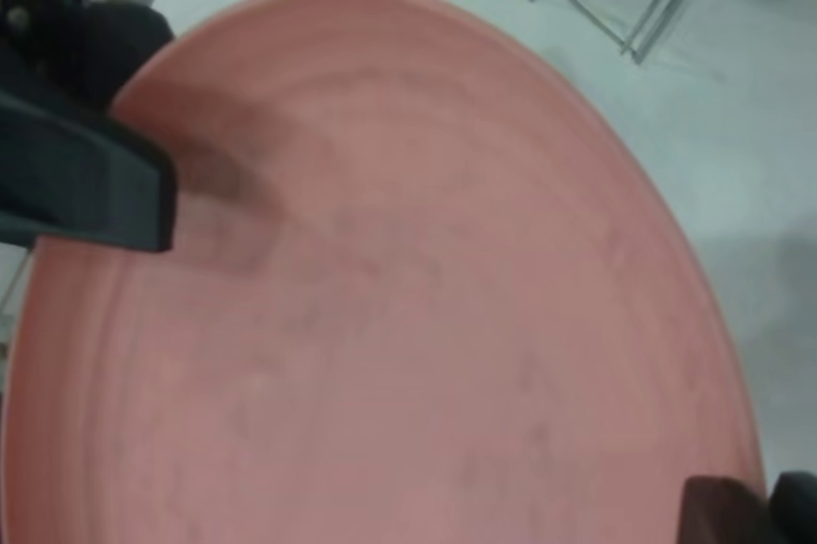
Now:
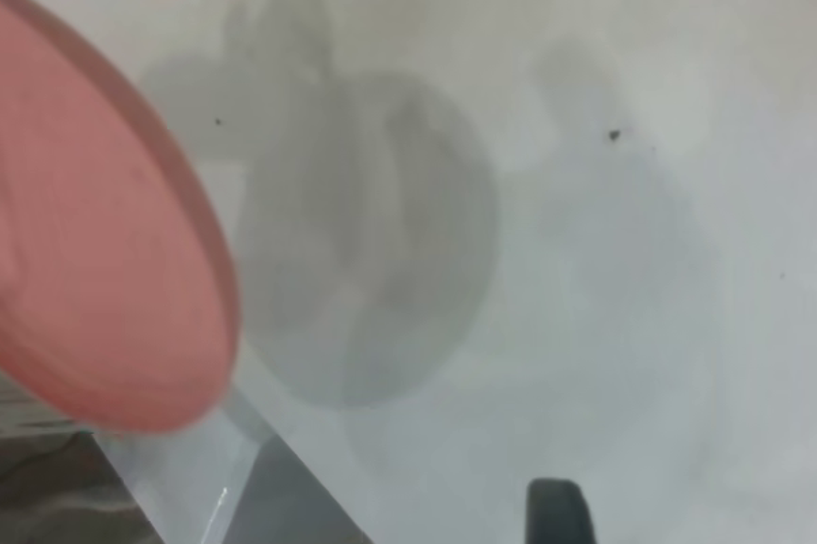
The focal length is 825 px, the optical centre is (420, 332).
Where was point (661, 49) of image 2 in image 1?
out of view
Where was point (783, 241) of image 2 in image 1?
out of view
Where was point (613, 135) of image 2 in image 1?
out of view
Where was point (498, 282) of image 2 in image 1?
hidden
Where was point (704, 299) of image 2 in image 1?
out of view
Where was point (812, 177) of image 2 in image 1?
out of view
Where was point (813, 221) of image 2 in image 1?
out of view
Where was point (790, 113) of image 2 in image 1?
out of view
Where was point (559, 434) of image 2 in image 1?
out of view
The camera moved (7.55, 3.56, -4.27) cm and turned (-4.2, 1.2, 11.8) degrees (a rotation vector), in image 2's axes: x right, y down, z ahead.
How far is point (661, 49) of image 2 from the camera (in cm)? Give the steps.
In image 1: out of view, so can't triangulate
Estimated depth ~ 32.1 cm
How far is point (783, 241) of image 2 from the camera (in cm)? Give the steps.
In image 1: out of view, so can't triangulate
Estimated depth ~ 29.0 cm
